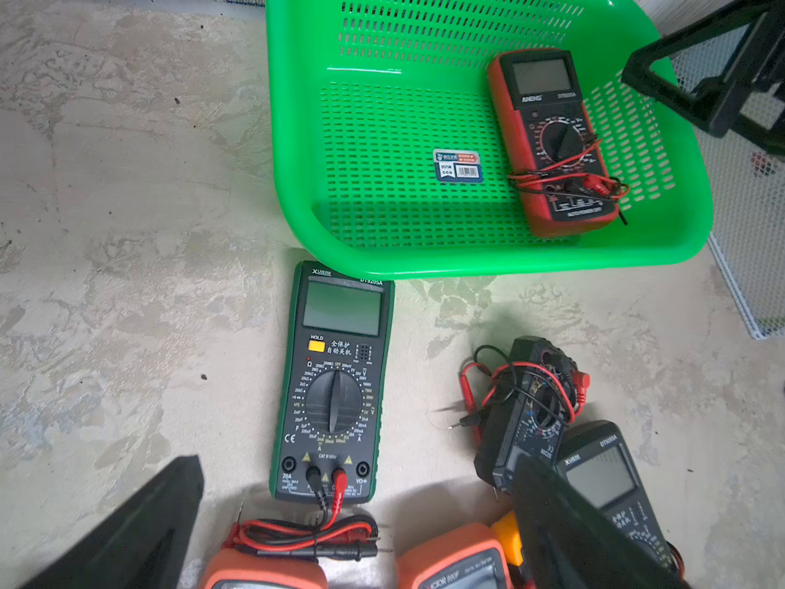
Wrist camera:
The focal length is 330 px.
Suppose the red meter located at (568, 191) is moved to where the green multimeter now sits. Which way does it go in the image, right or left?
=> Left.
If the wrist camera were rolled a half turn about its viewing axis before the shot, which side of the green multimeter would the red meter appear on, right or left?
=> Left.
